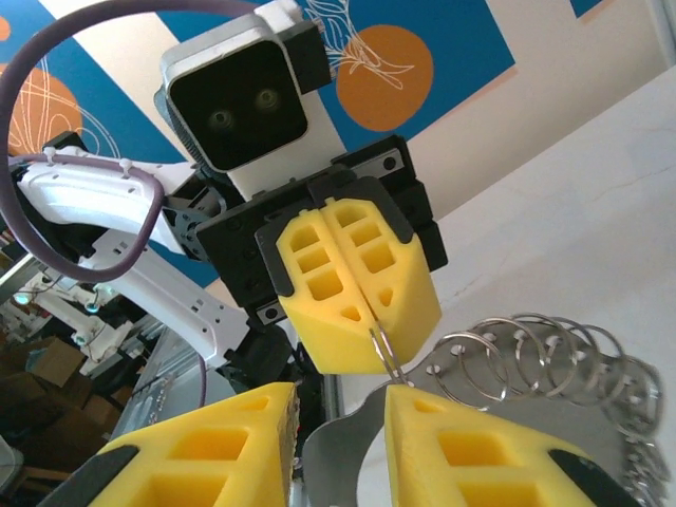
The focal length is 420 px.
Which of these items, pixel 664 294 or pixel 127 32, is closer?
pixel 664 294

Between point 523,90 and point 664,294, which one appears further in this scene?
point 523,90

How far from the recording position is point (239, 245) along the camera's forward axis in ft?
0.58

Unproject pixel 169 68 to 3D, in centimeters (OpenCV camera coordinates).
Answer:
(-5.5, -6.2, 13.7)

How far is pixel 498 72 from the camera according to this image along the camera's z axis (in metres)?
0.68

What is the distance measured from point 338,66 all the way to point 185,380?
68.0 cm

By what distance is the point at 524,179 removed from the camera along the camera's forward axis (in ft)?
2.14

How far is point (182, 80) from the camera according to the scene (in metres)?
0.13

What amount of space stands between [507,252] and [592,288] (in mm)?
133

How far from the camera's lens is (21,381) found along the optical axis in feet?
8.01

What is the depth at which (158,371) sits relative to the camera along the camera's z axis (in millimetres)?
1000

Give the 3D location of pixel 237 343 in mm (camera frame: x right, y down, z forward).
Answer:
(-116, 106, 486)

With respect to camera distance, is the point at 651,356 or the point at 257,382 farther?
the point at 257,382

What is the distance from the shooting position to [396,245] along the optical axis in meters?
0.14

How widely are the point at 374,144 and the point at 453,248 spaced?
1.555ft

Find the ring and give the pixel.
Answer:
[382, 346]

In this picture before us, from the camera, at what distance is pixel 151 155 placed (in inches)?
28.13

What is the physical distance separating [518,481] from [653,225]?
1.635 ft
